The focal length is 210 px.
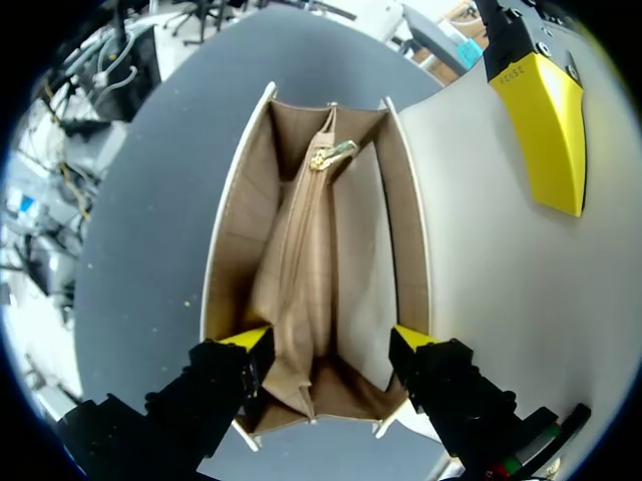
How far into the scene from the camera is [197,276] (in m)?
0.159

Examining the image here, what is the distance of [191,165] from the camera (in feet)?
0.535

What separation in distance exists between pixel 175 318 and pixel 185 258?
0.056m

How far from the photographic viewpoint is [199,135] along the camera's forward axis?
0.547 ft

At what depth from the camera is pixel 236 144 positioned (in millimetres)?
184

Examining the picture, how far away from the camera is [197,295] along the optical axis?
15.7 cm

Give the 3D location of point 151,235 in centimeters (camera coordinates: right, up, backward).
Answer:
(-16.3, 1.2, -14.3)

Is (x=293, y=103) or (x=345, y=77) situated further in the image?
(x=345, y=77)

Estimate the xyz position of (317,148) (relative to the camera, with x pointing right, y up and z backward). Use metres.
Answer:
(-0.006, 0.046, -0.090)

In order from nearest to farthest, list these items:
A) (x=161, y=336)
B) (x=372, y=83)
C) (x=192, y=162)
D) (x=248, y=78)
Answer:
1. (x=161, y=336)
2. (x=192, y=162)
3. (x=248, y=78)
4. (x=372, y=83)

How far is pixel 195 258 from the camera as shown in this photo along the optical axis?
16.0 centimetres

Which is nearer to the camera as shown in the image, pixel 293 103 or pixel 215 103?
pixel 215 103

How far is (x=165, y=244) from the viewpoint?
149 millimetres

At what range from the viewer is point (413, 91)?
1.072 feet

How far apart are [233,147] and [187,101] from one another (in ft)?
0.329

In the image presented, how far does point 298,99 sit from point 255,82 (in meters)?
0.064

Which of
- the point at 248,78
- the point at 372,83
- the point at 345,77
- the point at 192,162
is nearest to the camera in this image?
the point at 192,162

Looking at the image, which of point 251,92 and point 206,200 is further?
point 251,92

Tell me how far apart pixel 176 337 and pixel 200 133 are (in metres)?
0.202

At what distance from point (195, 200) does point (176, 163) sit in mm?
49

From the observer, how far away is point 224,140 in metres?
0.178

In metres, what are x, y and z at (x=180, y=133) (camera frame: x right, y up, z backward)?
(-0.160, 0.122, -0.158)

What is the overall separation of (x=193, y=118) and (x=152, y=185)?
86mm
